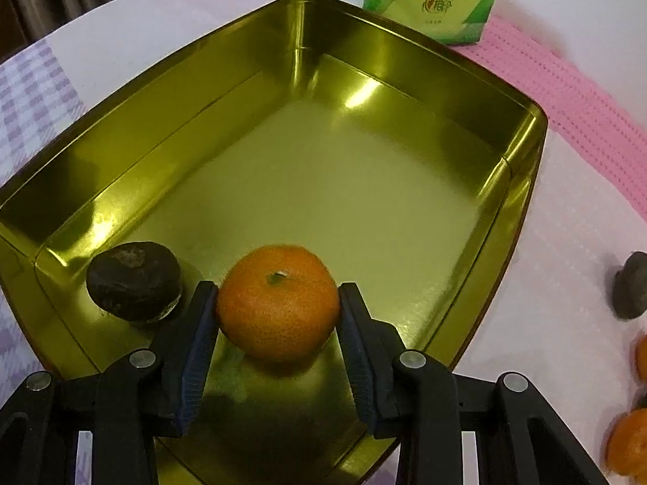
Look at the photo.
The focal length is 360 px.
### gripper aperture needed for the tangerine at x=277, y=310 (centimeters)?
4 centimeters.

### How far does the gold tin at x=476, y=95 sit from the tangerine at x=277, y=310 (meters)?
0.17 meters.

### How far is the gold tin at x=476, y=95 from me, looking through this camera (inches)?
7 inches.

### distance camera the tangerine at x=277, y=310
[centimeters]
10 centimeters.

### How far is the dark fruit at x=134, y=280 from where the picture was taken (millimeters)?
125 millimeters.

